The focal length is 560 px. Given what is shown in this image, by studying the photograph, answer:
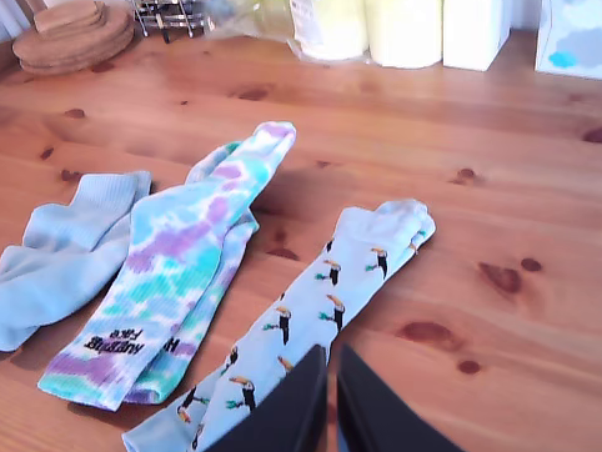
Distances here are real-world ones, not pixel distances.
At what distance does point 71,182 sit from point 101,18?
396mm

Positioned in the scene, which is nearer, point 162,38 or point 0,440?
point 0,440

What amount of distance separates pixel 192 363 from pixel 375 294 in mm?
151

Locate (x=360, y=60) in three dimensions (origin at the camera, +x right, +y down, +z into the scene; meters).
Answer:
(0.078, -0.217, 0.749)

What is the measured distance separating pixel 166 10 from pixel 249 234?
54.5cm

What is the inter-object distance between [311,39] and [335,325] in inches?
18.44

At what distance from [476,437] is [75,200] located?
0.448m

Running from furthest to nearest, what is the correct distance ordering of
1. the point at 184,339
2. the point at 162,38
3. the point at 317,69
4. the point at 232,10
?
the point at 162,38
the point at 232,10
the point at 317,69
the point at 184,339

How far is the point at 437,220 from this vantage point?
0.497 m

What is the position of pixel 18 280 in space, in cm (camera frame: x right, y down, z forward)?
(-23.2, 4.5, 47.5)

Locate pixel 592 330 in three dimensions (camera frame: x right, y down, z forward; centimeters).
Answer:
(20.3, 7.3, 38.6)

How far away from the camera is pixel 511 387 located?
0.366m

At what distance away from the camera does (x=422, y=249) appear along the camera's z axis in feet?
1.554

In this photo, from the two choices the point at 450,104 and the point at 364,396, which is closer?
the point at 364,396

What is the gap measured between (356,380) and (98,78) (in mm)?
834

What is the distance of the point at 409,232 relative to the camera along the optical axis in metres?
0.452

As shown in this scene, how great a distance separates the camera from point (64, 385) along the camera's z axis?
40.2cm

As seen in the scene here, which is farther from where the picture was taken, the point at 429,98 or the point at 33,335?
the point at 429,98

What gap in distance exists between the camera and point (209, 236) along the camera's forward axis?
1.598 ft

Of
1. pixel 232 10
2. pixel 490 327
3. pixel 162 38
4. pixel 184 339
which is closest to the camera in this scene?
pixel 490 327

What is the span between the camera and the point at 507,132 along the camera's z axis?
57.4cm

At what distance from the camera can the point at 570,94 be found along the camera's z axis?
1.982ft

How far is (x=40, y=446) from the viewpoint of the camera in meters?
0.400
